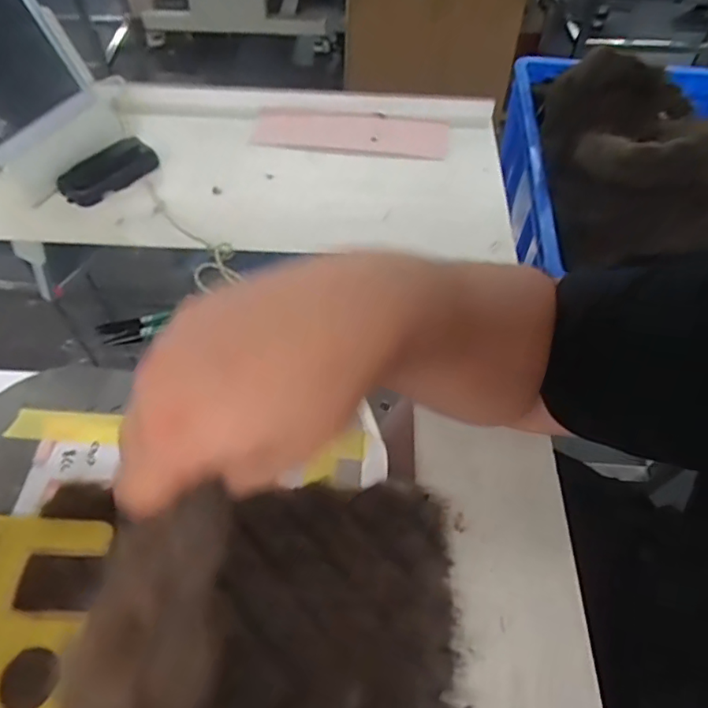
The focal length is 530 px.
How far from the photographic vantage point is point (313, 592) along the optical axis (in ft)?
1.077

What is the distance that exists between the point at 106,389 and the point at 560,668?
1.261 feet

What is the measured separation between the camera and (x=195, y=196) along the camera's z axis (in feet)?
1.957

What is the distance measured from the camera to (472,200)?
588mm

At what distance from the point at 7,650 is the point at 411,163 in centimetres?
58.6

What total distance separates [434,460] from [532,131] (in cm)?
56.1

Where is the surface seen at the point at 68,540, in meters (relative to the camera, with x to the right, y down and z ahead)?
(-0.186, 0.122, 0.348)

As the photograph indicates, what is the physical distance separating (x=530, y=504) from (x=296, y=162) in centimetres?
45.9

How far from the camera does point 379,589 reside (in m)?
0.328

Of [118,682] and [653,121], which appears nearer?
[118,682]

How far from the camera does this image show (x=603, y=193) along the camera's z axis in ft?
2.025

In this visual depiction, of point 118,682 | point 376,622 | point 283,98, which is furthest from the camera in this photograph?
point 283,98

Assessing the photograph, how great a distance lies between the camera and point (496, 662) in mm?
344

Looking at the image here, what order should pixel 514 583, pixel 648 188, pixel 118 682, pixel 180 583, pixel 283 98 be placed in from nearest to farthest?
pixel 118 682
pixel 180 583
pixel 514 583
pixel 648 188
pixel 283 98

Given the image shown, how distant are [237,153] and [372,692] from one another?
56.7 cm

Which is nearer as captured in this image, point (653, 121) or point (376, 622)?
point (376, 622)

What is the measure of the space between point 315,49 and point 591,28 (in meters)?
1.188

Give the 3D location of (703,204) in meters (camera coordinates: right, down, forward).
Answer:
(0.391, -0.167, 0.597)

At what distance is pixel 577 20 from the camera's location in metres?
2.137

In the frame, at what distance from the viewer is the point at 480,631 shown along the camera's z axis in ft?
1.161

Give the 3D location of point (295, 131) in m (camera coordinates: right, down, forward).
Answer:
(-0.072, -0.272, 0.651)

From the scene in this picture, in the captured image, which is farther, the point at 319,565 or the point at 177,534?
the point at 319,565

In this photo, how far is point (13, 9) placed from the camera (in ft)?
1.784
